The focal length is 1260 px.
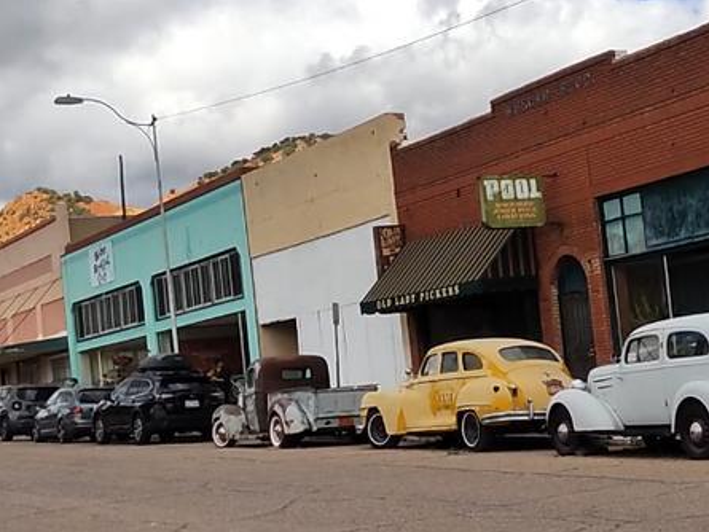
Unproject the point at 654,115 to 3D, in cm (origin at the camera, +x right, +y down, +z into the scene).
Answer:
(548, -275, 2316)

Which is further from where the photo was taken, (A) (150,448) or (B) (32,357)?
(B) (32,357)

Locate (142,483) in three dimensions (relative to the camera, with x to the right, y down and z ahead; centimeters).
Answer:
(-308, 316, 1834)

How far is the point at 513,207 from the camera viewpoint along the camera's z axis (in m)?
25.5

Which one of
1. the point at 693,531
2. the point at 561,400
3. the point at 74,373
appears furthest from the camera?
the point at 74,373

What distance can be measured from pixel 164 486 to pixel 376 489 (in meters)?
3.96

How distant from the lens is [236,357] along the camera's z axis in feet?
148

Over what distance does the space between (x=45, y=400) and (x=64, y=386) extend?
101 inches

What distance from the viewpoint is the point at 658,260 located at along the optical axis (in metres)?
23.6

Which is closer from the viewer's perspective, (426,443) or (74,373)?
(426,443)

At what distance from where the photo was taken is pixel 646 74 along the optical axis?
23.3 meters

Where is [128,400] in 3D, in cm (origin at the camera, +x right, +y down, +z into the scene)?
(-556, 331, 3109)

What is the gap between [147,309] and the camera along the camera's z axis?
4571 centimetres

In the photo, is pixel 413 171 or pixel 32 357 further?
pixel 32 357

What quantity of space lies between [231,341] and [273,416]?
20.3 meters

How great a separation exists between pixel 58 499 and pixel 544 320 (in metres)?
12.8

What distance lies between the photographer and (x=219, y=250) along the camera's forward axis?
40261mm

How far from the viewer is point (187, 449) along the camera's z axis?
26607 mm

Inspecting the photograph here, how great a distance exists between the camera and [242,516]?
1328 cm

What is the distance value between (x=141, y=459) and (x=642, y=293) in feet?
33.1

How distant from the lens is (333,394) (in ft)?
80.1

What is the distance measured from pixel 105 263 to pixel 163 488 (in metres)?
32.7

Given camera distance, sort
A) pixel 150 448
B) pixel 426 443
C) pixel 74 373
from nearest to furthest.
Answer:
pixel 426 443 → pixel 150 448 → pixel 74 373
